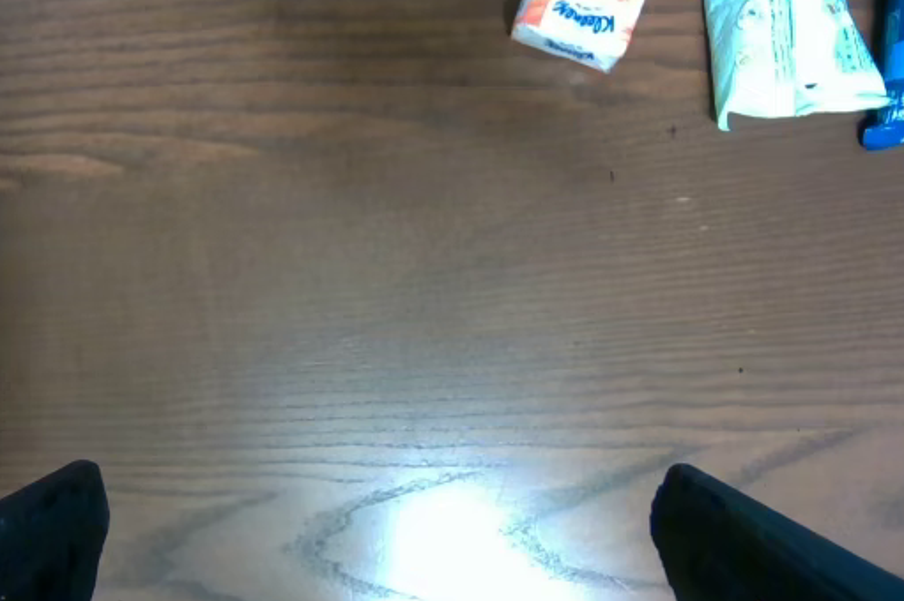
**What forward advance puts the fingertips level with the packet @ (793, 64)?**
0.220 m

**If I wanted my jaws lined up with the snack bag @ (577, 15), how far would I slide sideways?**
Right: 0.094 m

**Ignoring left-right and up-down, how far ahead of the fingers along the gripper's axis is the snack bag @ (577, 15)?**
0.226 m

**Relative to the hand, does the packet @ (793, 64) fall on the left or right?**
Right

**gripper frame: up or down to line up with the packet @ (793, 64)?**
Up

